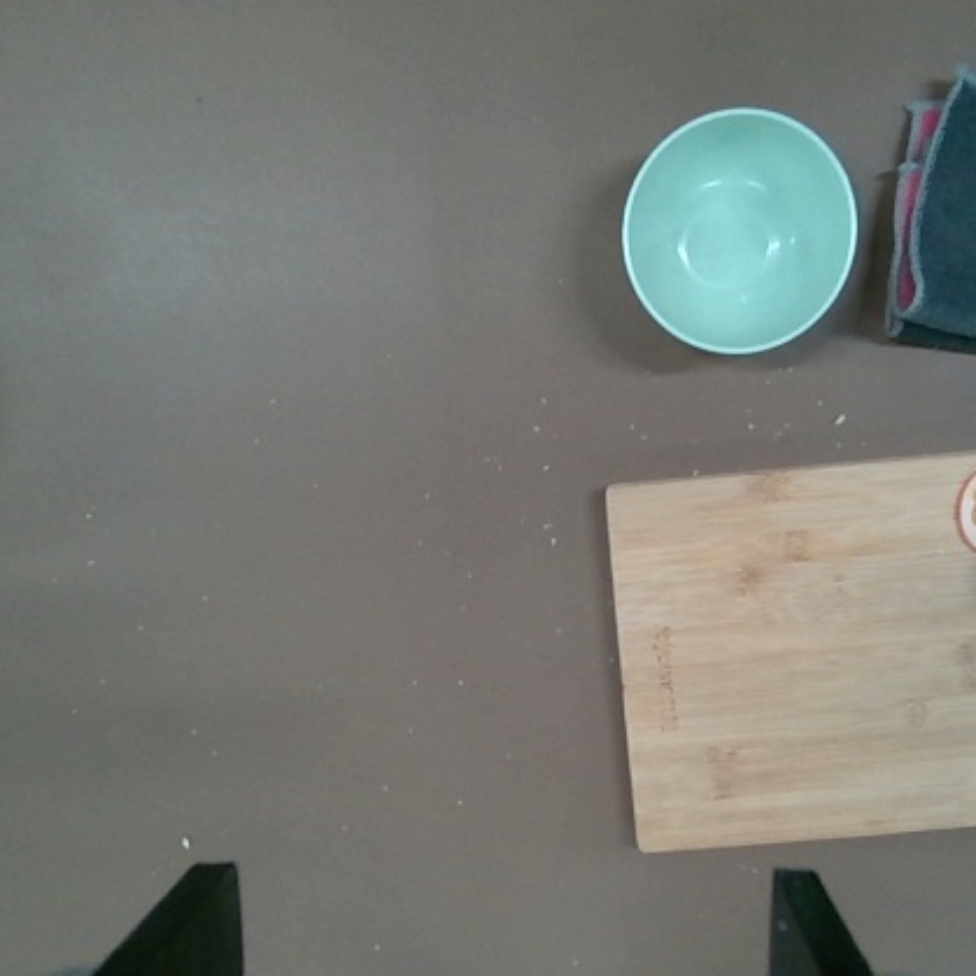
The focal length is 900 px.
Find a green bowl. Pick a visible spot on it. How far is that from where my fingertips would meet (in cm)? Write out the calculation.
Where the fingertips would meet: pixel (514, 891), depth ≈ 16.4 cm
Green bowl: pixel (739, 229), depth ≈ 49.5 cm
Ahead = object depth - fingertip depth = 49.5 - 16.4 = 33.1 cm
Right of the fingertips ≈ 10.2 cm
Down from the fingertips ≈ -24.4 cm
Straight-line distance = sqrt(ahead^2 + right^2 + down^2) = sqrt(33.1^2 + 10.2^2 + (-24.4)^2) = 42.4 cm
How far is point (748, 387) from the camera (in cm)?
52.7
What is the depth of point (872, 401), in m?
0.526
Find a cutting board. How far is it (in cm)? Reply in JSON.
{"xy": [825, 665], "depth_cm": 54.8}
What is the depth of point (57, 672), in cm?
57.6
